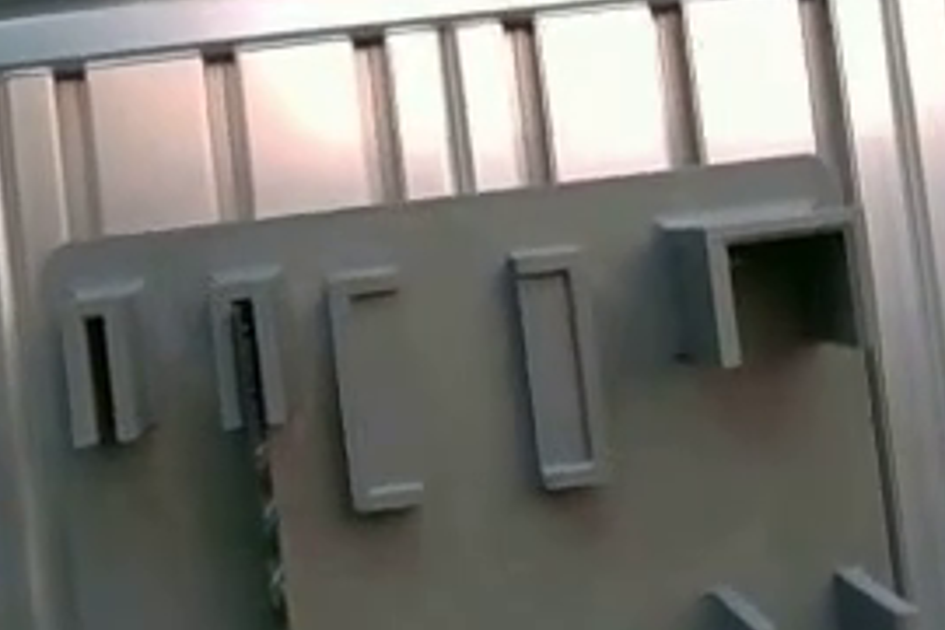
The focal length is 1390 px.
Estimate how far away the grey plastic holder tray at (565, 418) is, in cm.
35.7
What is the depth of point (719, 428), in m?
0.357
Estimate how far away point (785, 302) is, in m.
0.359
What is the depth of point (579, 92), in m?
0.367
